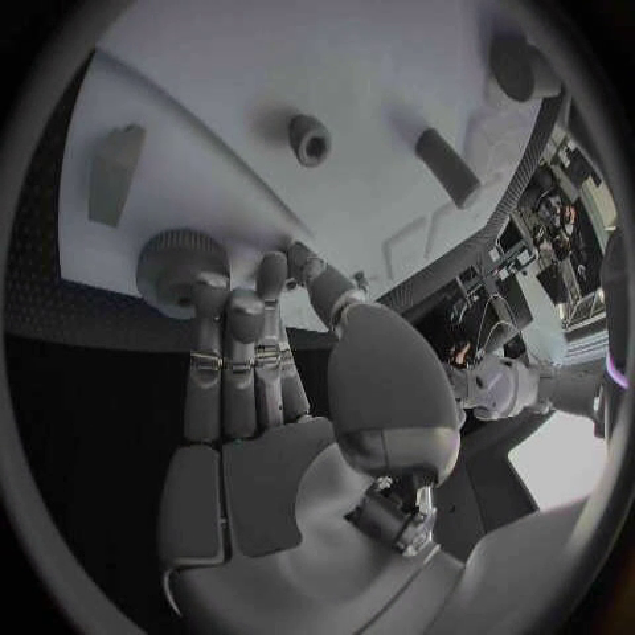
Give the pixel coordinates of a cylindrical rod. Format: JSON
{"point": [449, 168]}
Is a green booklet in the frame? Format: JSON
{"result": false}
